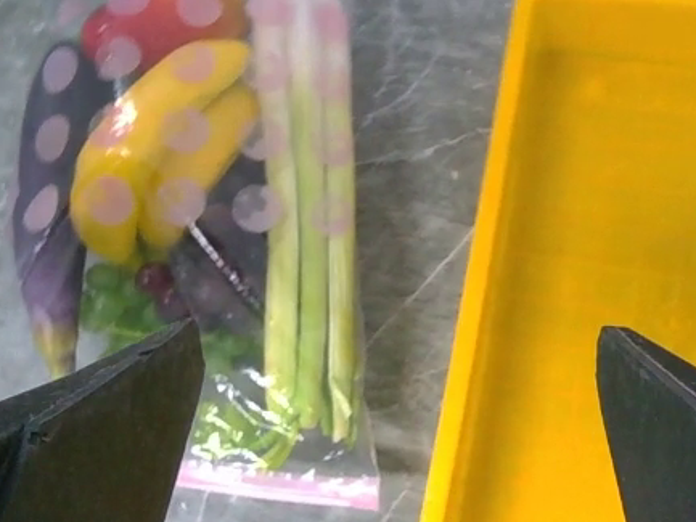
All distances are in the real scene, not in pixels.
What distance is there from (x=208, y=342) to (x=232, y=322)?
19 mm

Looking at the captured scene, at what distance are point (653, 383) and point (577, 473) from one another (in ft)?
1.049

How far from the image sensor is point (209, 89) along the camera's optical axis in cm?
39.8

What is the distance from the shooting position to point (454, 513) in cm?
37.9

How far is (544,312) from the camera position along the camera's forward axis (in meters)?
0.422

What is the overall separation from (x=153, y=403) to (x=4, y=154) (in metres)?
0.484

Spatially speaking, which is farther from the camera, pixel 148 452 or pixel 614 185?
pixel 614 185

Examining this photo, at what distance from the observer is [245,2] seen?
1.413 feet

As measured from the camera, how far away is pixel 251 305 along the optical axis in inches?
15.75

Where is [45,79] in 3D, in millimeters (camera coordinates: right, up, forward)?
(-169, 103, 413)

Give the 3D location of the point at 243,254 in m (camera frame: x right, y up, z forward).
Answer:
(-0.057, 0.004, 0.397)

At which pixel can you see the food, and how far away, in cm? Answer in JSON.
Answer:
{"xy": [155, 150], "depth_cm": 38.3}

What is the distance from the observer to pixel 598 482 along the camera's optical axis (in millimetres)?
393

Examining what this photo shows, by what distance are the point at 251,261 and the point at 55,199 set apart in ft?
0.353

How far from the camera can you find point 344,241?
0.395 meters

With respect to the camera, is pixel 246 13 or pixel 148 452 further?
pixel 246 13

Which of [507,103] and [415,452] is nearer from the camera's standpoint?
[507,103]

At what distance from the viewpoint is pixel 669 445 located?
3.94 inches
